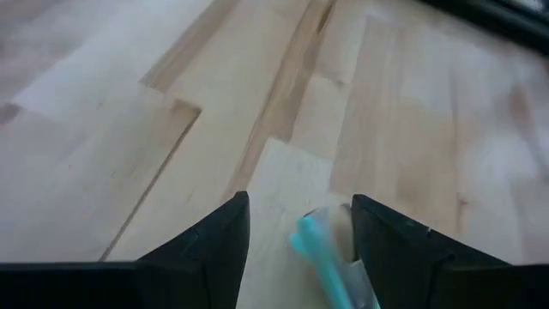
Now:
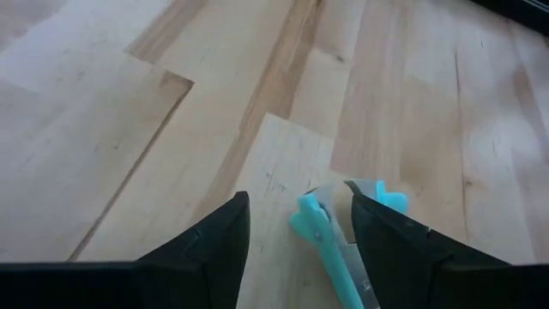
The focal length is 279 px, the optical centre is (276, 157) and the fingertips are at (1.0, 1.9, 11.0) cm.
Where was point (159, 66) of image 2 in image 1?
[169, 95]
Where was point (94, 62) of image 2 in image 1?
[112, 92]
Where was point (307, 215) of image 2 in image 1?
[306, 235]
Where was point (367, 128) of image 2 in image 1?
[364, 150]
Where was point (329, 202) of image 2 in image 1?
[327, 223]
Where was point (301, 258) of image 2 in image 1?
[299, 277]
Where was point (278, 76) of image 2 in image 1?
[280, 102]
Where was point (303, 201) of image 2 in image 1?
[302, 223]
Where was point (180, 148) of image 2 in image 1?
[189, 171]
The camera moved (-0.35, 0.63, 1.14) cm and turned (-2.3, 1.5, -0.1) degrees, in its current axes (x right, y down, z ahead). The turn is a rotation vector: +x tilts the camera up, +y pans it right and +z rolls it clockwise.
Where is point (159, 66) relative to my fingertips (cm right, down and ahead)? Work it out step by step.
Same point in image 1: (169, 95)
Lens distortion: small
Without the rotation = (169, 95) rotated by (2.3, -1.5, 0.1) degrees = (160, 82)
Parallax in y = 82 - 66 = 16 px
Pixels from centre = 82 - 157 = -75 px
Depth = (focal length * move down - pixels from centre * move ahead) / parallax = (279 * 0.63 - (-75) * 1.14) / 16 = (175.77 - (-85.5)) / 16 = 261.27 / 16 = 16.3 cm
Right of the camera = (x - centre x) * depth / focal length = (159 - 276) * 16.3 / 279 = -6.8 cm
Down from the camera = (y - centre y) * depth / focal length = (66 - 157) * 16.3 / 279 = -5.3 cm
From the fingertips = (right, down, depth) - fingertips = (-6.8, -5.3, 16.3) - (1.0, 1.9, 11.0) = (-7.8, -7.2, 5.3) cm
Between the fingers? no
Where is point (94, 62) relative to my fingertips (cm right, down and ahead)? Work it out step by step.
Same point in image 1: (112, 92)
Lens distortion: small
Without the rotation = (112, 92) rotated by (2.3, -1.5, 0.1) degrees = (100, 79)
Parallax in y = 79 - 62 = 17 px
Pixels from centre = 79 - 157 = -78 px
Depth = (focal length * move down - pixels from centre * move ahead) / parallax = (279 * 0.63 - (-78) * 1.14) / 17 = (175.77 - (-88.92)) / 17 = 264.69 / 17 = 15.6 cm
Right of the camera: about -10.3 cm
Down from the camera: about -5.4 cm
From the fingertips = (right, down, depth) - fingertips = (-10.3, -5.4, 15.6) - (1.0, 1.9, 11.0) = (-11.3, -7.3, 4.6) cm
Between the fingers? no
